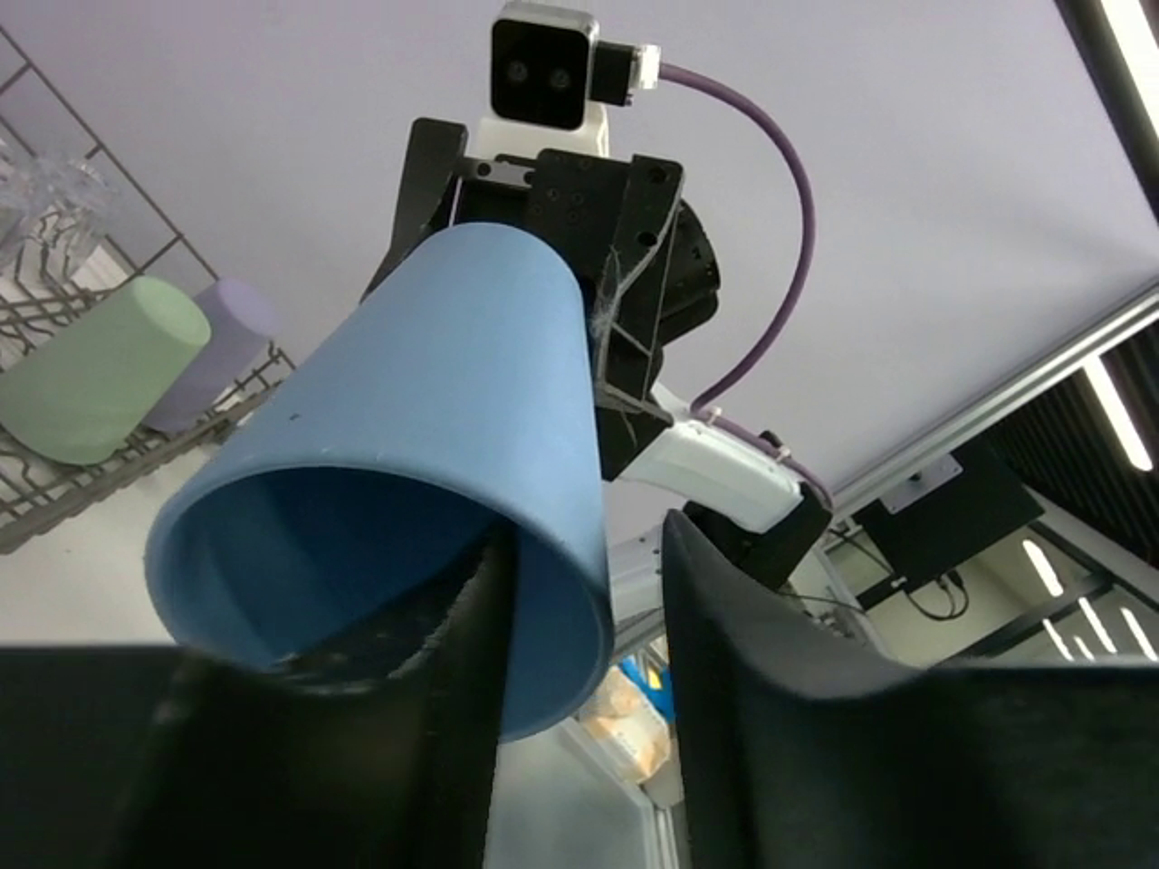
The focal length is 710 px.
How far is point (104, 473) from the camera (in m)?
0.530
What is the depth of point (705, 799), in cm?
8.9
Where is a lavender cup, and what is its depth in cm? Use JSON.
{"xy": [227, 335], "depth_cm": 57.1}
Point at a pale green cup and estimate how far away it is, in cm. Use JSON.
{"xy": [91, 372], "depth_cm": 47.0}
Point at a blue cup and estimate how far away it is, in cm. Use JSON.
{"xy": [435, 435], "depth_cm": 11.4}
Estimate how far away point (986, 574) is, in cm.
476.7
